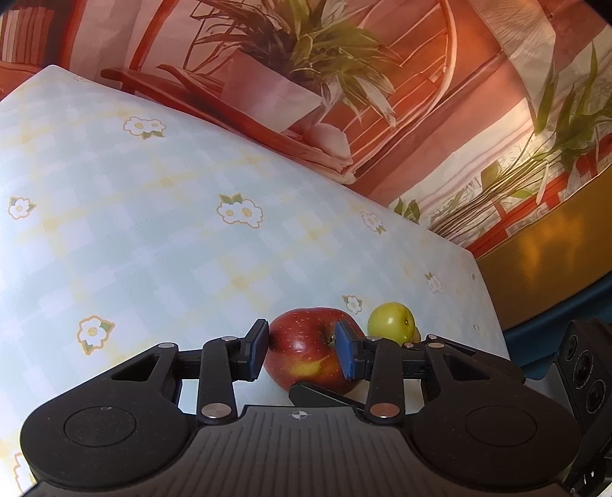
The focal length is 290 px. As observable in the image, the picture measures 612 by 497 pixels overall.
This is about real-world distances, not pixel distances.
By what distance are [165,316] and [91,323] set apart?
0.166 feet

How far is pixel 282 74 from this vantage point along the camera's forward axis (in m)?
0.327

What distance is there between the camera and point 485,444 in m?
0.041

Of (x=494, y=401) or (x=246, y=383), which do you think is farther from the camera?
(x=246, y=383)

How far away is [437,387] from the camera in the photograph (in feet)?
0.224

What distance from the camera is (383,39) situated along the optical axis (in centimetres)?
27.7

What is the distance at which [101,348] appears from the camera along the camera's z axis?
13.5 centimetres

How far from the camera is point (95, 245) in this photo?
161mm

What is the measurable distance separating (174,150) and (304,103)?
0.210 m

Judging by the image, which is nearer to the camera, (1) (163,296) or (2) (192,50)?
(1) (163,296)

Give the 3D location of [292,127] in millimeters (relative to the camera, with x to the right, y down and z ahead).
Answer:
(-11, -196, 395)

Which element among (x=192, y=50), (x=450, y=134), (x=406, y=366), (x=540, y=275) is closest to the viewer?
(x=406, y=366)

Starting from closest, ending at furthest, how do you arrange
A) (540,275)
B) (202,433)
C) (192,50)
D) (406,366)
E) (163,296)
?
(202,433)
(406,366)
(163,296)
(192,50)
(540,275)

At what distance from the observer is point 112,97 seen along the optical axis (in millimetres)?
229

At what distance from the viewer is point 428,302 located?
0.367 meters

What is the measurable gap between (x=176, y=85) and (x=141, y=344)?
361 mm

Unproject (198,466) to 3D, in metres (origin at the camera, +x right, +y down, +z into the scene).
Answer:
(-0.019, 0.039, 0.041)

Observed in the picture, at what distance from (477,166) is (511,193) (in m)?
0.141

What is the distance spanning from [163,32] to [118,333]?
1.214ft

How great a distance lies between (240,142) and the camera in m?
0.313

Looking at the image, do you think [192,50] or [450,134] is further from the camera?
[450,134]

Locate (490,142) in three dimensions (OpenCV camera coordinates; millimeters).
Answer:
(354, -216, 412)

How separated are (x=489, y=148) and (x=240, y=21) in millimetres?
472
